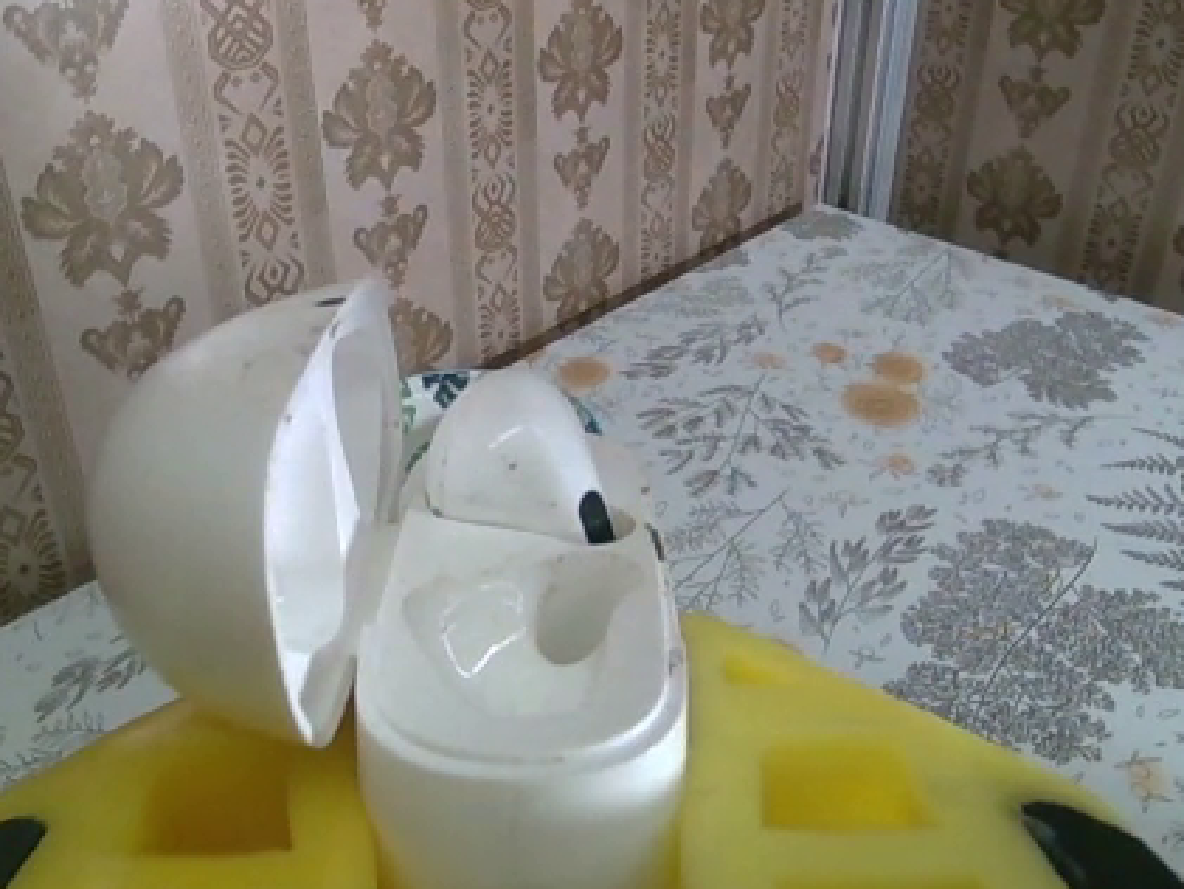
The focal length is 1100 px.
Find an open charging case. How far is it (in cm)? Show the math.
Position in the image: (516, 710)
Endpoints: (197, 341), (663, 867)
Size in pixels = sqrt((663 - 197)^2 + (867 - 341)^2) = 703 px
Real size ≈ 4.3 cm
Distance = focal length * real size / size in pixels = 1100 * 4.3 / 703 = 6.7 cm
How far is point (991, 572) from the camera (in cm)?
46.8
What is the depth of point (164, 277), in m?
0.478
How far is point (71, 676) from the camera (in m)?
0.429
